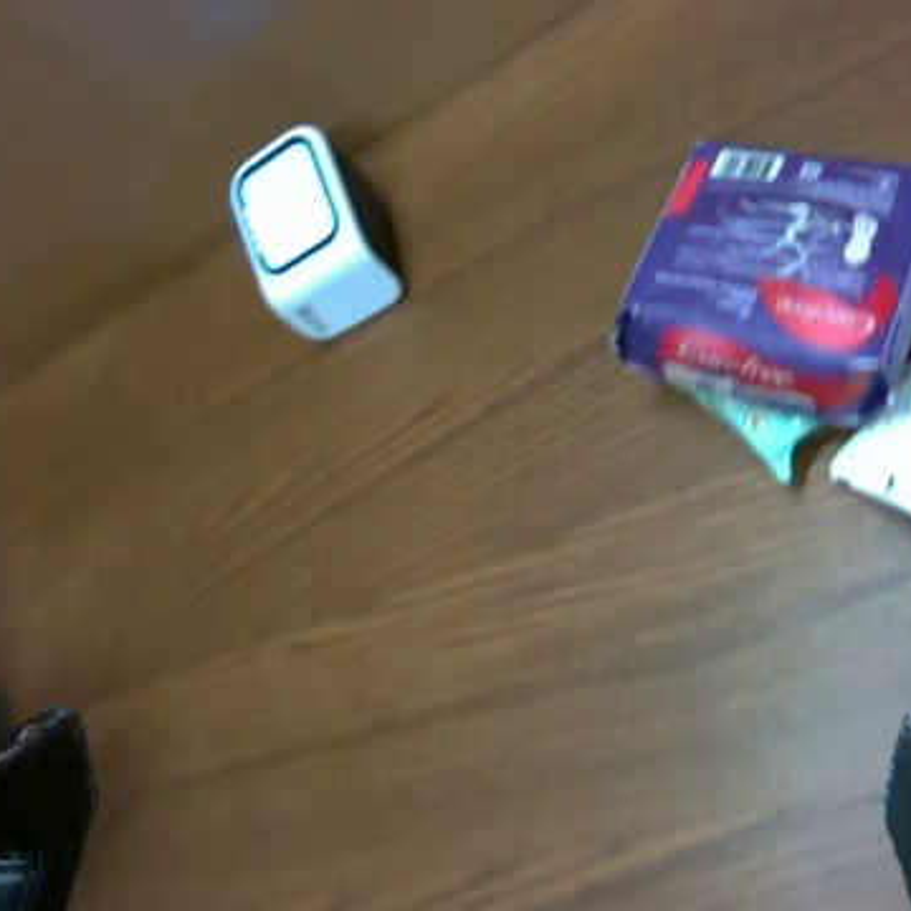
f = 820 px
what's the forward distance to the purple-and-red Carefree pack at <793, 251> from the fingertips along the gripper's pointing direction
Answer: Around 0.306m forward.
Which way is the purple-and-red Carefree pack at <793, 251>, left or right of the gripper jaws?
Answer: Easy: right.
